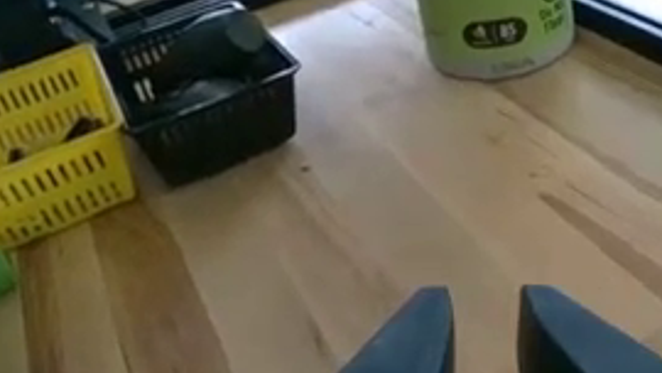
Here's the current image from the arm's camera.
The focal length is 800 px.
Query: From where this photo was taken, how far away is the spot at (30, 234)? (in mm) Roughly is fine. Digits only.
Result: 496
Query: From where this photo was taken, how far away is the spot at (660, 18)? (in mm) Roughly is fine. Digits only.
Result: 508
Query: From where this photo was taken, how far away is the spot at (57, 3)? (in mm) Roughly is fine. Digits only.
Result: 719
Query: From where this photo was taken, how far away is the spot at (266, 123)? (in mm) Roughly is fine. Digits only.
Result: 508
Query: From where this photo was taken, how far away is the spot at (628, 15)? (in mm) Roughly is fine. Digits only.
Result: 523
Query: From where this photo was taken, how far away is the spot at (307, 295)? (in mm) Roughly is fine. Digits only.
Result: 399
